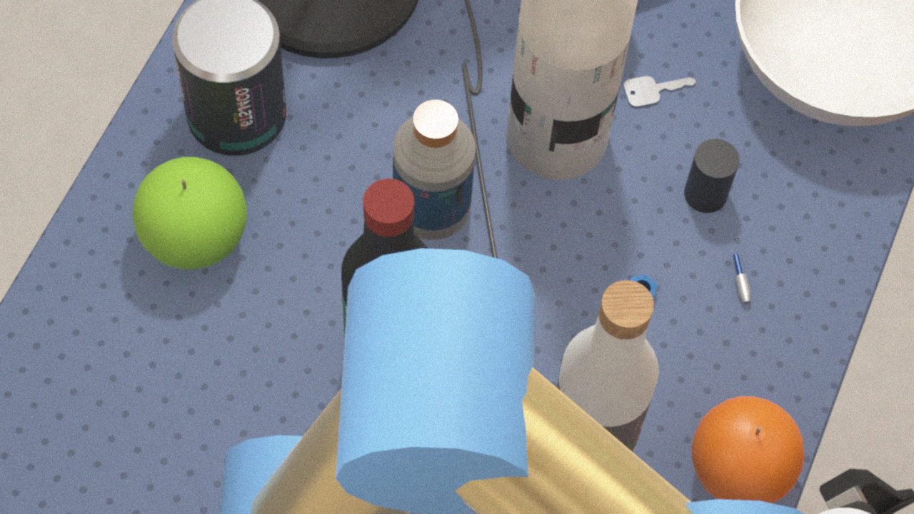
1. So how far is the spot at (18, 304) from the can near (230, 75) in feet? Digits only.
0.7
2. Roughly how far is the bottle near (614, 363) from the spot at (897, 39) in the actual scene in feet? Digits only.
1.5
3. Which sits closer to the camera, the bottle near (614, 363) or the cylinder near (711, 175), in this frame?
bottle
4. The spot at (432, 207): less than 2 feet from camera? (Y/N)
N
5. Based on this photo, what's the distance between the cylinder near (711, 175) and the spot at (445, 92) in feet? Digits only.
0.7
